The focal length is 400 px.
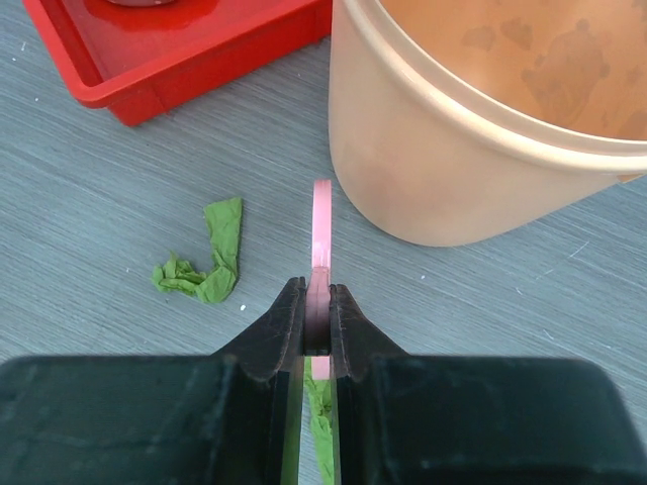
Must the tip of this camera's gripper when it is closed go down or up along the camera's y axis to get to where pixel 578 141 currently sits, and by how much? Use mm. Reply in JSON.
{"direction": "up", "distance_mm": 56}

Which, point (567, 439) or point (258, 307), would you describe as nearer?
point (567, 439)

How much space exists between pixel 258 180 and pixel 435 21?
225 millimetres

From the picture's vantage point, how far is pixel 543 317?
37.7 centimetres

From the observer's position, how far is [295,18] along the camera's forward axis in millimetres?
365

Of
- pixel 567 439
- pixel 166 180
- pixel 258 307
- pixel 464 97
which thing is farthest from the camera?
pixel 166 180

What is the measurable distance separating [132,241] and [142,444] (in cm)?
38.3

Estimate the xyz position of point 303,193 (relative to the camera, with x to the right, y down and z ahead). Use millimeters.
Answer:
(-21, -48, 394)

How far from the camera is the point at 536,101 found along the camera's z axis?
381mm

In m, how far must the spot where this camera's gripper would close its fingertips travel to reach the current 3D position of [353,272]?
0.231

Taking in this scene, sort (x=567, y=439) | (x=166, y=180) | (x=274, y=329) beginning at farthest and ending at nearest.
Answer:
(x=166, y=180) → (x=274, y=329) → (x=567, y=439)

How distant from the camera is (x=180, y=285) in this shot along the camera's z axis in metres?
0.345

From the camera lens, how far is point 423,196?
0.253m

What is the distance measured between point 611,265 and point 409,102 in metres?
0.343

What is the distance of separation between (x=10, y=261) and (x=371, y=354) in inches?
16.30

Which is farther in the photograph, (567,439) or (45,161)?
(45,161)

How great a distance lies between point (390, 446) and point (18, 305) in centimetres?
43.1

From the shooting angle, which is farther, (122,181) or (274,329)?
(122,181)

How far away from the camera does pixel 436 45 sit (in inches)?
15.56

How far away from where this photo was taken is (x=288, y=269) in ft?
1.232

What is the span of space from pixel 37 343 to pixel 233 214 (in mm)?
206

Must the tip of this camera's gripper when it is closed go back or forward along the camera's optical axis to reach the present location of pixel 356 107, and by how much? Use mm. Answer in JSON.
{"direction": "forward", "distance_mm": 77}

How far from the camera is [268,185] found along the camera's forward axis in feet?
1.292

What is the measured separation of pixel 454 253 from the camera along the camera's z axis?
0.388 metres

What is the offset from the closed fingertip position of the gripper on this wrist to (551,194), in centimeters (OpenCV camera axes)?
(12.0, -4.3, 5.4)

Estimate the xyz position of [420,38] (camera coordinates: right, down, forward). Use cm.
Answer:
(9.3, -19.9, 38.5)

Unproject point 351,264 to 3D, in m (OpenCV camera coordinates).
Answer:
(0.025, 0.021, 0.380)
